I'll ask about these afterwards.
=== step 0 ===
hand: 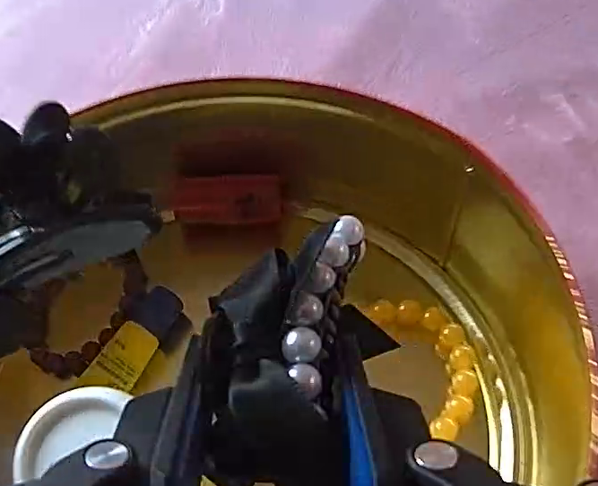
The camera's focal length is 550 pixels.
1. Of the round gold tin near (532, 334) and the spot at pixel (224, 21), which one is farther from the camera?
the spot at pixel (224, 21)
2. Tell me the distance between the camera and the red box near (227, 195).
27.4 centimeters
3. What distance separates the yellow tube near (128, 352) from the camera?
23.8 centimeters
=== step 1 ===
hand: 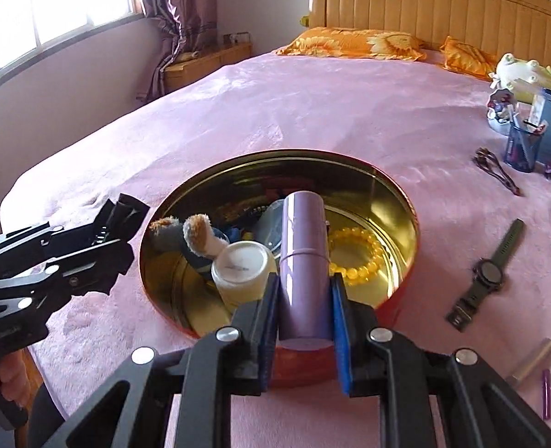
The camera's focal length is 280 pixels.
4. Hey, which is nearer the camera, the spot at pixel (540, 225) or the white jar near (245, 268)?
the white jar near (245, 268)
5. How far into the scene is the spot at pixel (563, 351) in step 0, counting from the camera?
17.0 centimeters
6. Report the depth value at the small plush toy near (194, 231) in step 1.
23.8 centimeters
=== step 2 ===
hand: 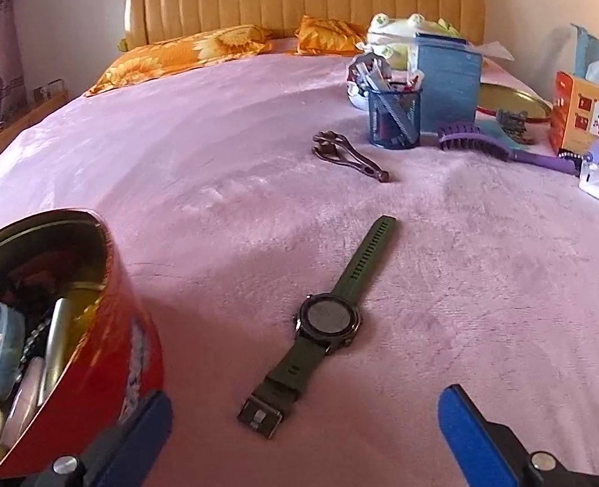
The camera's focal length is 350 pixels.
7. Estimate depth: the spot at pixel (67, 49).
161.7 centimeters
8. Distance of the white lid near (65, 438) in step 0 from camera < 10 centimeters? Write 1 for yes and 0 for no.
0
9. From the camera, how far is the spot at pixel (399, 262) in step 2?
30.0 centimeters
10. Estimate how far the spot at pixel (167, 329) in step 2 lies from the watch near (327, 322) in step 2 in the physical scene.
11.9 centimeters
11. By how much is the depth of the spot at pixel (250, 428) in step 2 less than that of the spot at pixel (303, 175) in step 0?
9.1 centimeters
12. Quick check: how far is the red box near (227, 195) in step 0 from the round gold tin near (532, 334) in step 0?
15.9 centimeters
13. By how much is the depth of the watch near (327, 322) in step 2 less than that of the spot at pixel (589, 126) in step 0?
7.3 centimeters
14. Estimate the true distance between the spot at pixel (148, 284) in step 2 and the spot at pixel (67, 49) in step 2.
232.6 centimeters
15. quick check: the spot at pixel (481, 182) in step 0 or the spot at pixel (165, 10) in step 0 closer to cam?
the spot at pixel (481, 182) in step 0
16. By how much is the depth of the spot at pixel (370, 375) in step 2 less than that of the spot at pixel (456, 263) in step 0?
3.4 centimeters
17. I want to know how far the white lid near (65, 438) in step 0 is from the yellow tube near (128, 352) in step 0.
7.3 centimeters
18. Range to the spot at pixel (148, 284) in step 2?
27.8 centimeters
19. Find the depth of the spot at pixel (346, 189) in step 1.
35.1 centimeters
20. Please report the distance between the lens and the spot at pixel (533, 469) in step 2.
5.6 centimeters
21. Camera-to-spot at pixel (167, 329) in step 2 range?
24.1 centimeters
